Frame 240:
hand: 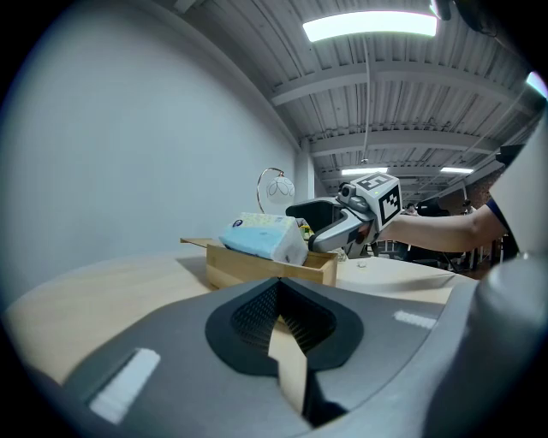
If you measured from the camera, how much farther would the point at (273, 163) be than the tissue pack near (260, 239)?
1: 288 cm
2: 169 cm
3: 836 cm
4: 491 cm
2

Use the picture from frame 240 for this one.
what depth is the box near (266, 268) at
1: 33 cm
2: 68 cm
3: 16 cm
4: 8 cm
3

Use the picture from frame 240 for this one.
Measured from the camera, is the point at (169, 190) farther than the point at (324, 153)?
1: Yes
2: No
2

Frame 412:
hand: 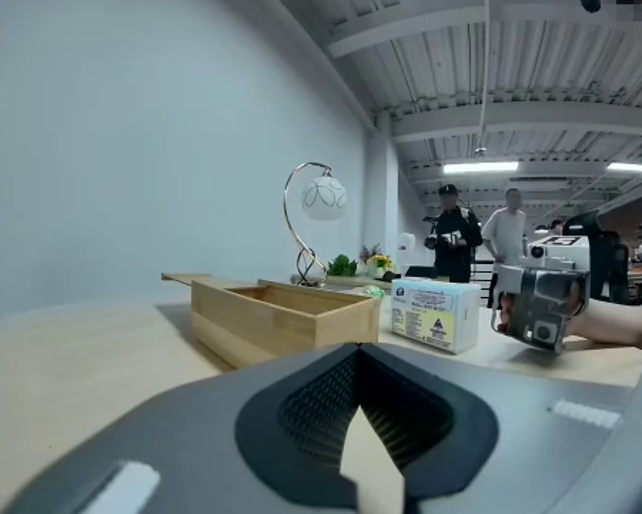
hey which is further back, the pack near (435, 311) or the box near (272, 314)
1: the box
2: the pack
2

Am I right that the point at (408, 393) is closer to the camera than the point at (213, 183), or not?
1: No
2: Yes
2

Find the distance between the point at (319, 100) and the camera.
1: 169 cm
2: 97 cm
1

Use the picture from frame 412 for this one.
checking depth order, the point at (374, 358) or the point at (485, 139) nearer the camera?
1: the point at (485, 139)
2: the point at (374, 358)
2

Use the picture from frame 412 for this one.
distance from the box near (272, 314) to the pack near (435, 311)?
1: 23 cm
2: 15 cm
1

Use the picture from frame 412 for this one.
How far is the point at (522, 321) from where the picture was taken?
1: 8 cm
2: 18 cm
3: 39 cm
2

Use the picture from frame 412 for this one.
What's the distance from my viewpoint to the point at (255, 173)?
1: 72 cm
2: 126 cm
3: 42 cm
2

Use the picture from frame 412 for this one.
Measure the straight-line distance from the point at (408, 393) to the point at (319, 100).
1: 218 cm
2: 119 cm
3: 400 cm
1

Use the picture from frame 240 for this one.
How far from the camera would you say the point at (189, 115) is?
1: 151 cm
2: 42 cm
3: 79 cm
3

